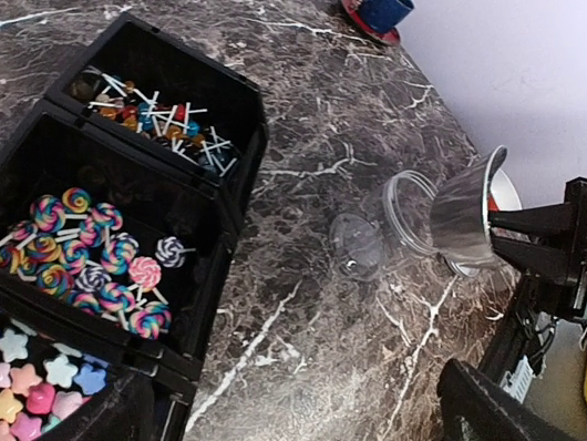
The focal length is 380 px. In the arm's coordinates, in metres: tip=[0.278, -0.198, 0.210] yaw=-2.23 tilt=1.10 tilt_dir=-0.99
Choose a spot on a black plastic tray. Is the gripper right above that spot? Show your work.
Black plastic tray: at (134, 52)
Spot straight below the gripper: (162, 397)
Error right in the picture ≈ -0.077 m
Error up in the picture ≈ 0.262 m
Picture right, in the arm's axes = (cos(yaw), sin(yaw)) = (cos(-2.23), sin(-2.23)) = (-0.612, -0.790)
Picture up, in the arm's axes = (-sin(yaw), cos(yaw)) = (0.790, -0.612)
Move = error right × picture right + error up × picture up = -0.077 × (-0.612, -0.790) + 0.262 × (0.790, -0.612) = (0.254, -0.100) m
New position = tip + move = (0.278, -0.198) + (0.254, -0.100) = (0.532, -0.298) m
Length of the move = √(0.254² + (-0.100)²) = 0.273 m
Lined up (within 0.02 m)? 0.273 ≥ 0.02, so no
